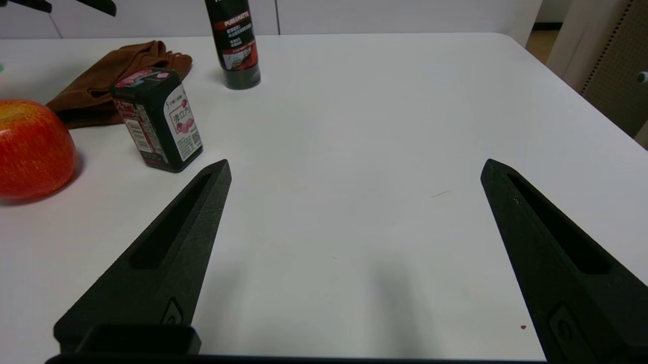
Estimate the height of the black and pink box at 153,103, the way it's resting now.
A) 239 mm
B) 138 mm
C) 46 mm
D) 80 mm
D
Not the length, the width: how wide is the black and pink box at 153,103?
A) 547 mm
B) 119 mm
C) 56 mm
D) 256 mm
C
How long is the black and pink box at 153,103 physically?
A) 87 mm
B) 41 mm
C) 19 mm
A
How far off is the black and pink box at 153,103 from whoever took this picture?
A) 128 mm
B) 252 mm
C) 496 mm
B
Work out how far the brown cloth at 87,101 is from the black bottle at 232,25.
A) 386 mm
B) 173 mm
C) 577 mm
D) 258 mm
B
